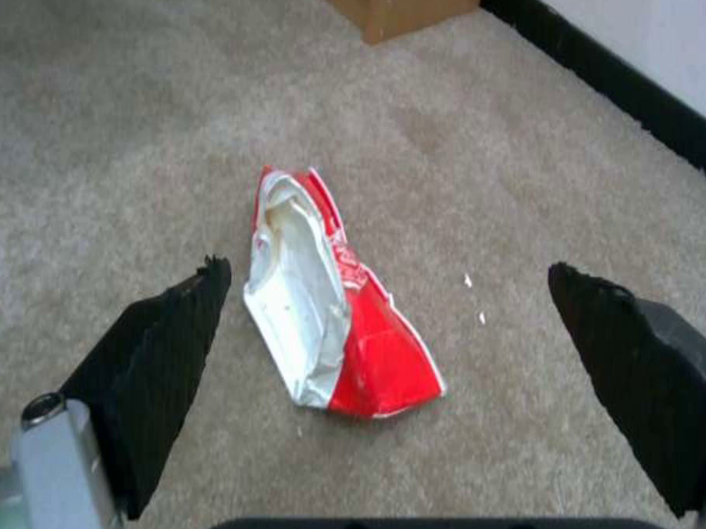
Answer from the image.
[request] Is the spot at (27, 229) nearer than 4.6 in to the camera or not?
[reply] No.
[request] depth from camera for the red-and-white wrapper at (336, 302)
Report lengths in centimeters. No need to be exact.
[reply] 19 cm.
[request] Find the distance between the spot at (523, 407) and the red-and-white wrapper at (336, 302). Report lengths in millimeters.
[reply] 160 mm.
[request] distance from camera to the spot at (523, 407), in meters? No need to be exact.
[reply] 0.26 m.
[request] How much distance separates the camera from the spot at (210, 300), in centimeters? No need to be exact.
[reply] 11 cm.
